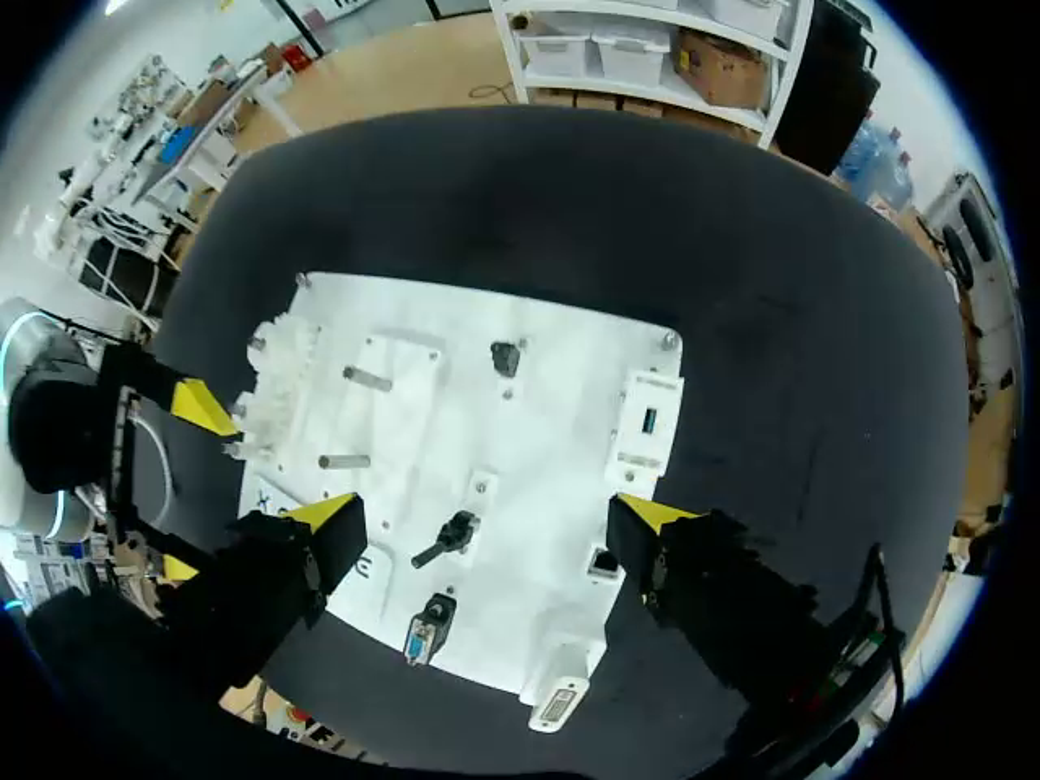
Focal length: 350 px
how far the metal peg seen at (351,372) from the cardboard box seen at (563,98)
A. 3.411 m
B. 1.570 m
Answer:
B. 1.570 m
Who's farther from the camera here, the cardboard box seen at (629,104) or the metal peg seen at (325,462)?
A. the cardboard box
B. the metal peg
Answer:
A. the cardboard box
